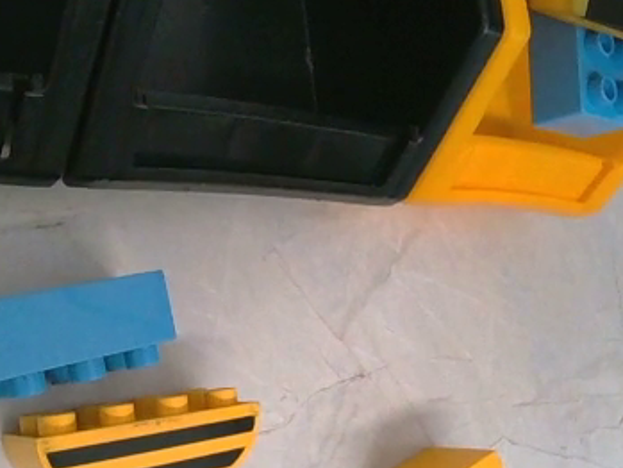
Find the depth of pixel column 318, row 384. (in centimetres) 25
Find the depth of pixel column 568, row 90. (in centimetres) 25
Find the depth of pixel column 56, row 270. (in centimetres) 20
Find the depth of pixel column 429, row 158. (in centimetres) 24
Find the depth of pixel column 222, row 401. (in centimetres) 19
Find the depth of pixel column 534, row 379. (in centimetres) 32
